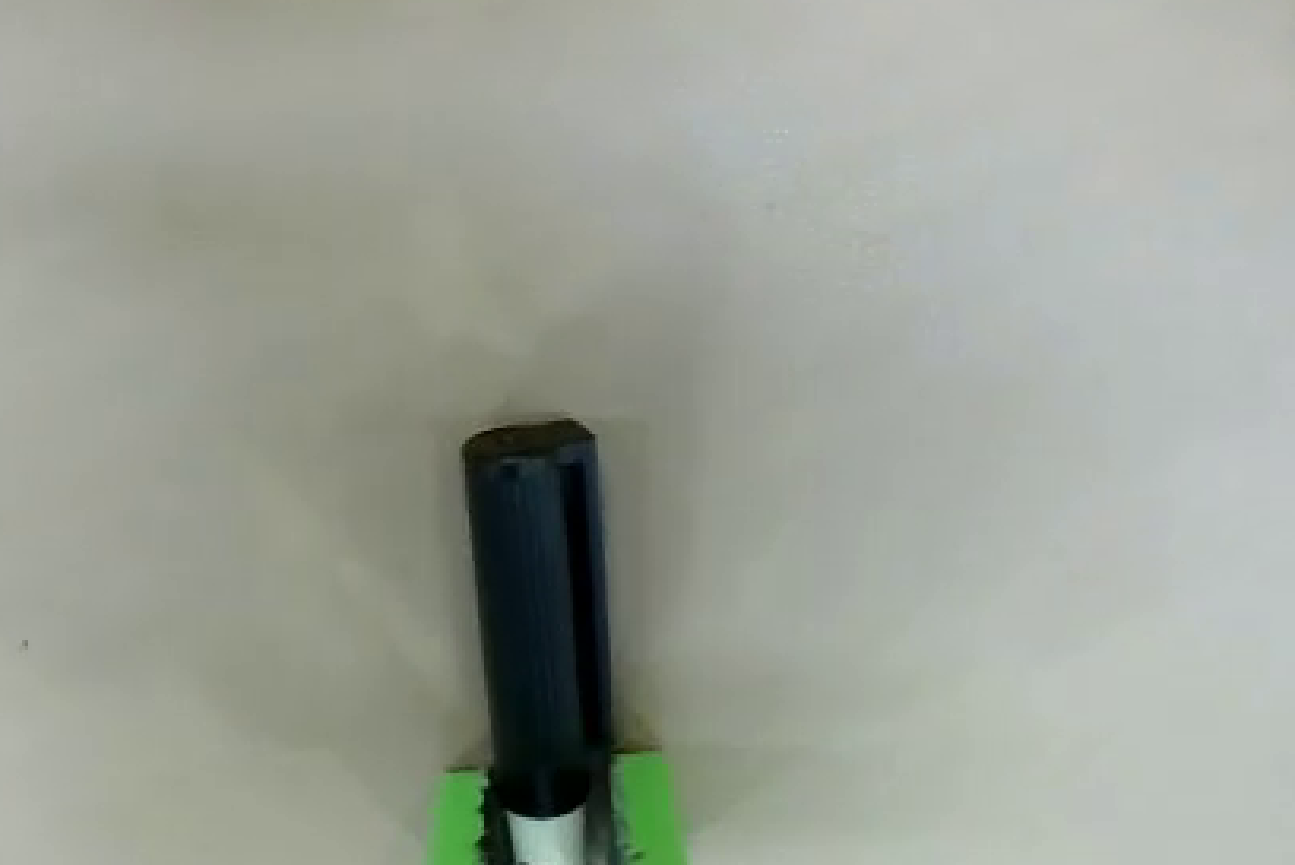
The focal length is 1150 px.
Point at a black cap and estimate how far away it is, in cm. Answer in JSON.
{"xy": [533, 476], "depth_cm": 12.7}
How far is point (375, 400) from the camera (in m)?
0.133
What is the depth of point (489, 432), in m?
0.132
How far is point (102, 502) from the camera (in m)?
0.137
